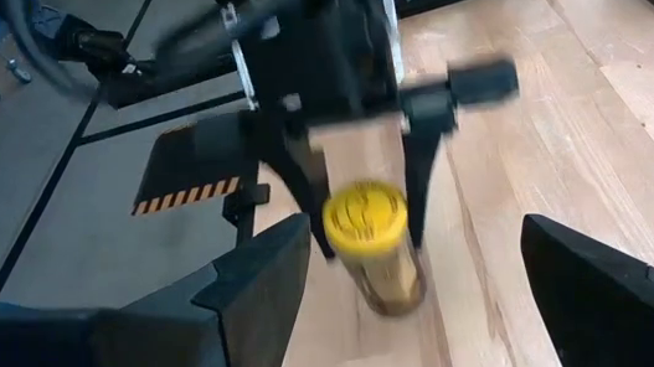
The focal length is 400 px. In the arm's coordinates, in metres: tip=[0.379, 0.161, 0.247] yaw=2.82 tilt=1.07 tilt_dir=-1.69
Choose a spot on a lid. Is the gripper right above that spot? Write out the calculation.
Lid: pixel (366, 218)
Going straight down, the gripper lands: below the image
Error right in the image ~ -0.049 m
Error up in the image ~ 0.061 m
Image right, in the arm's axes = (cos(yaw), sin(yaw)) = (cos(2.82), sin(2.82)) = (-0.949, 0.316)
Image up, in the arm's axes = (-sin(yaw), cos(yaw)) = (-0.316, -0.949)
Move = error right * image right + error up * image up = -0.049 * (-0.949, 0.316) + 0.061 * (-0.316, -0.949) = (0.027, -0.073) m
New position = tip + move = (0.379, 0.161) + (0.027, -0.073) = (0.406, 0.088) m
Distance to move = sqrt(0.027**2 + (-0.073)**2) = 0.078 m
Lined up (within 0.02 m)? 0.078 >= 0.02, so no
